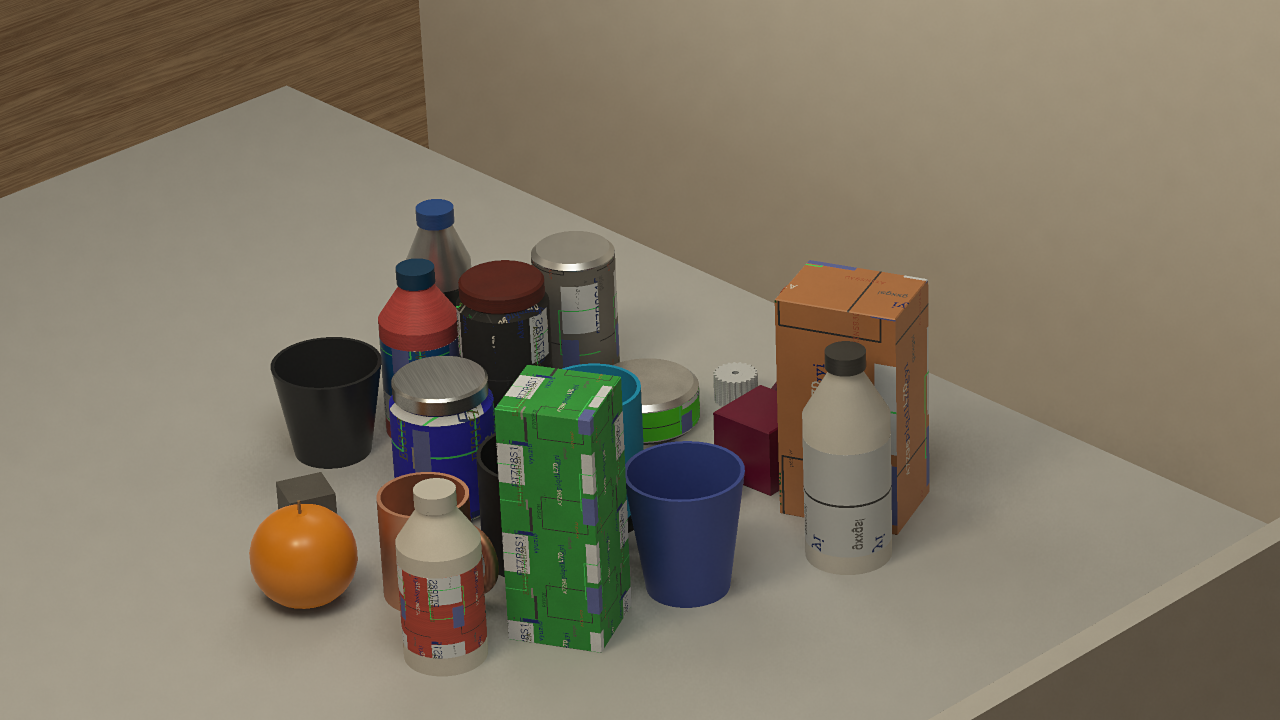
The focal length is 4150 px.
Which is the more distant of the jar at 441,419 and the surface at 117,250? the surface at 117,250
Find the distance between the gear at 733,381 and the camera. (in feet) 11 feet
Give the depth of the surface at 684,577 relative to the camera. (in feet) 10 feet
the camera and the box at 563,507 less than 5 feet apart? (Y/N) N
